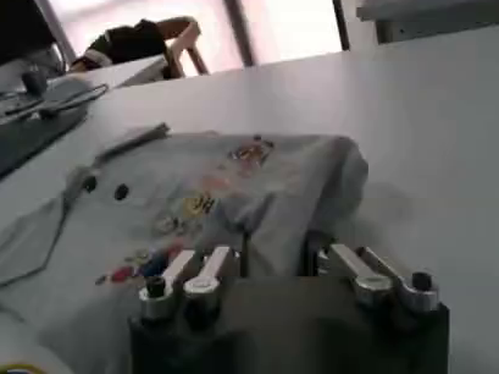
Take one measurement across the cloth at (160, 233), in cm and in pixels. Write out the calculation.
Actual size: about 22.3 cm
Endpoints: (18, 317), (325, 136)
Apparent size = sqrt((325 - 18)^2 + (317 - 136)^2) = 356 px
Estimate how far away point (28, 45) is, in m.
1.035
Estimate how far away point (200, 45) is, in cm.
205.2
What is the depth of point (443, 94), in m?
0.361
